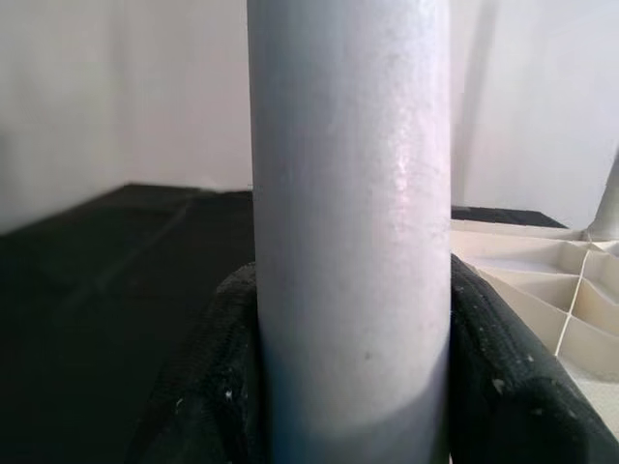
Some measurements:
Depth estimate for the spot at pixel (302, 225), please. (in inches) around 2.4 in
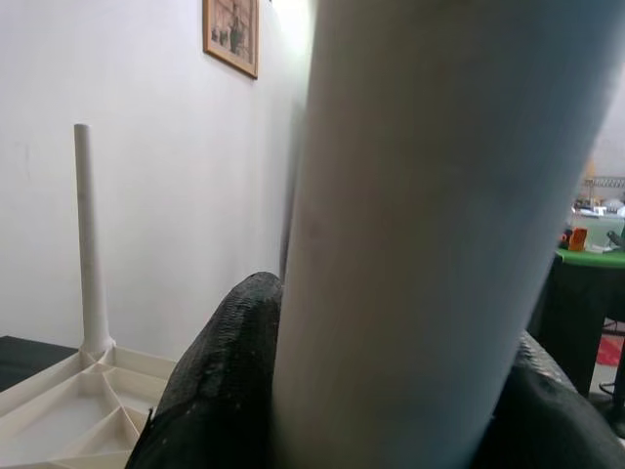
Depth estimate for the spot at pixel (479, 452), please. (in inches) around 2.4 in
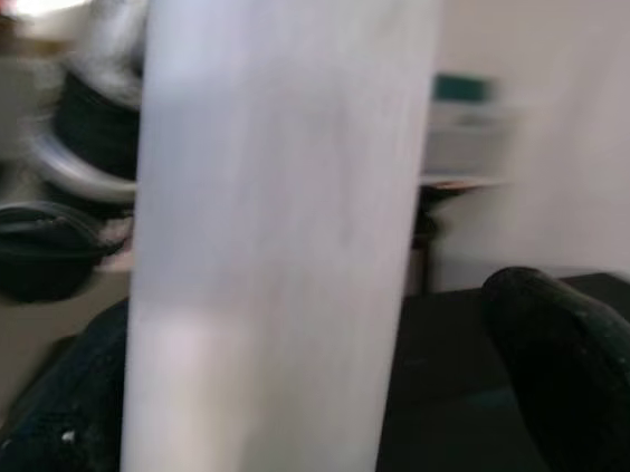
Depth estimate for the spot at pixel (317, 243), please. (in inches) around 2.2 in
